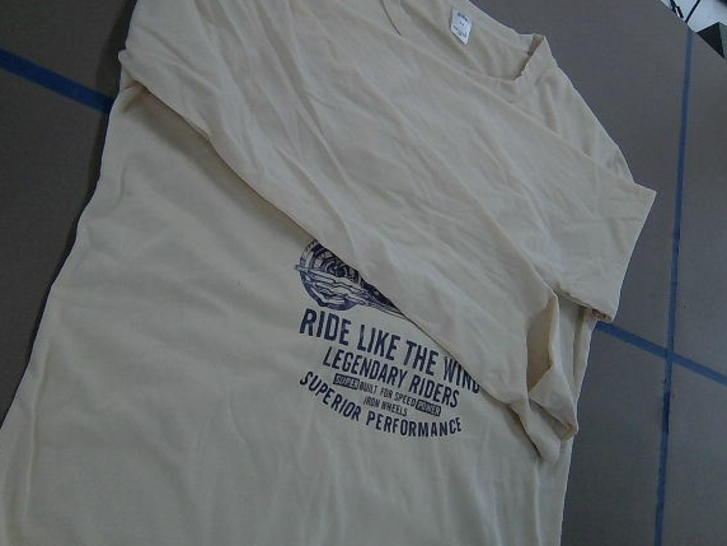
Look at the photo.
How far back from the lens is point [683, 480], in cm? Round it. I'd estimate 57 cm.
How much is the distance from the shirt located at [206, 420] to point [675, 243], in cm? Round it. The distance is about 52 cm.
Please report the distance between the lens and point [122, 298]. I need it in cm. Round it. About 31 cm.
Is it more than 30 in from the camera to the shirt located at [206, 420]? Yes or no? No.
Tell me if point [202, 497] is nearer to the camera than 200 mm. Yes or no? No.
